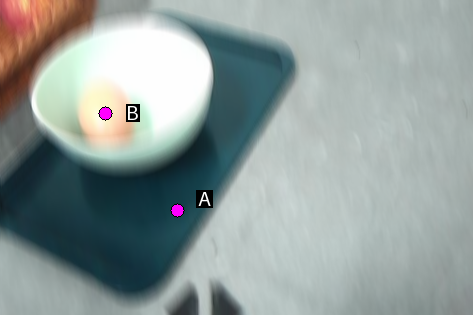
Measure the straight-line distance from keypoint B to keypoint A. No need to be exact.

Around 90 millimeters.

